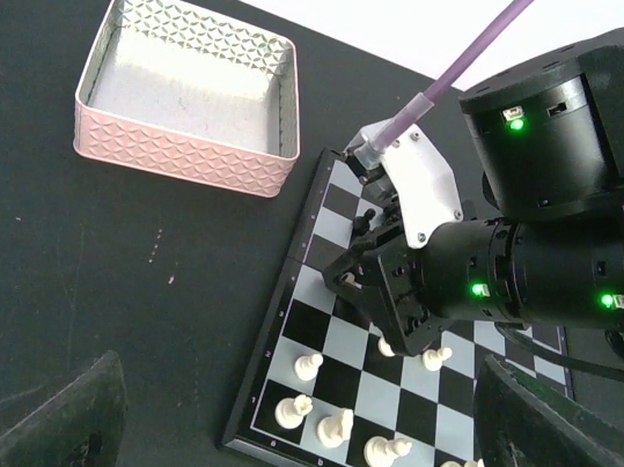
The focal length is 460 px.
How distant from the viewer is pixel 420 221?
0.265m

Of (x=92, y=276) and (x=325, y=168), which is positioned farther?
(x=325, y=168)

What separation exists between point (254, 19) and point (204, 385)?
465 mm

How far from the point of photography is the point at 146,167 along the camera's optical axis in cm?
35.4

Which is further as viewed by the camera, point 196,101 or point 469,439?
point 196,101

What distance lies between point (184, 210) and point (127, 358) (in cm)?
12.3

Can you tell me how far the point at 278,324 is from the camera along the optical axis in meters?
0.315

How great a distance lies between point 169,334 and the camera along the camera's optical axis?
296 millimetres

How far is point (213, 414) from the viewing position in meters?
0.280

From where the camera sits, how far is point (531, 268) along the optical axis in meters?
0.210

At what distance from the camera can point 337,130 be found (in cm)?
48.5

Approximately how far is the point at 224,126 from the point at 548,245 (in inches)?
11.87

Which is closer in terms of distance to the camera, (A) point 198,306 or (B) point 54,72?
(A) point 198,306

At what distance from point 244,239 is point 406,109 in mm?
173

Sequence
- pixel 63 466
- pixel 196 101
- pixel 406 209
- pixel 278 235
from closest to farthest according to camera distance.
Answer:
pixel 63 466 < pixel 406 209 < pixel 278 235 < pixel 196 101

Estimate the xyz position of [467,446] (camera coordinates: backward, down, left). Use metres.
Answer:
(-0.322, 0.151, -0.109)

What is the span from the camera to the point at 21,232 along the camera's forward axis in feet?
0.959

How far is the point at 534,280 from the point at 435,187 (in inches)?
3.26

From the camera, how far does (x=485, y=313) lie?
237mm

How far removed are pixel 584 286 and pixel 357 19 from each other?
524 millimetres

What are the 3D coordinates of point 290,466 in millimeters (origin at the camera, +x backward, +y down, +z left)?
(-271, 140, 13)

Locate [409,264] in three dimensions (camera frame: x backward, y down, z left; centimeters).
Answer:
(-26.3, 1.8, -5.6)

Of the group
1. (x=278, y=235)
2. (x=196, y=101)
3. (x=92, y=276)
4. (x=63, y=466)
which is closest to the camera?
(x=63, y=466)
